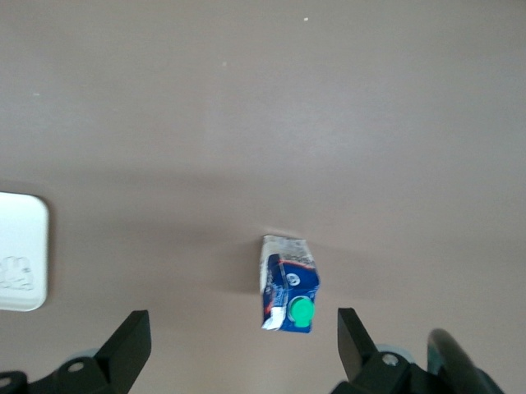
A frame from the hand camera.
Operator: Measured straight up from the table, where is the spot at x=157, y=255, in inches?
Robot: ~0.0 inches.
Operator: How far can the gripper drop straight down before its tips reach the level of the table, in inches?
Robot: ~16.5 inches.
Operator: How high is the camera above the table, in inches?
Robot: ~22.6 inches.
